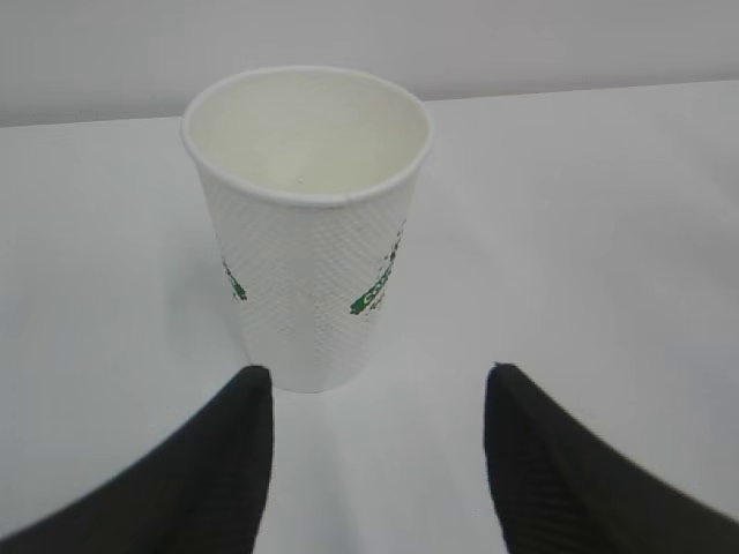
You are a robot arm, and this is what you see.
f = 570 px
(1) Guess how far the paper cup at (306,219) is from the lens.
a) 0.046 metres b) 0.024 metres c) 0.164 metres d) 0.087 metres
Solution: c
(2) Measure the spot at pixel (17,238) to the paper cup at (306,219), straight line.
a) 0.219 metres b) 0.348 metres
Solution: a
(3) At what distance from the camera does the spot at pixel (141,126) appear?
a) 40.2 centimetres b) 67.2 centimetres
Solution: a
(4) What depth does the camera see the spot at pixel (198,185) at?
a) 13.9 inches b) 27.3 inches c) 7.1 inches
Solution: a
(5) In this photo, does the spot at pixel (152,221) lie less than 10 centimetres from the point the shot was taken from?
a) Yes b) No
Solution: b
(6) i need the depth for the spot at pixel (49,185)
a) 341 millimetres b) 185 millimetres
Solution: a
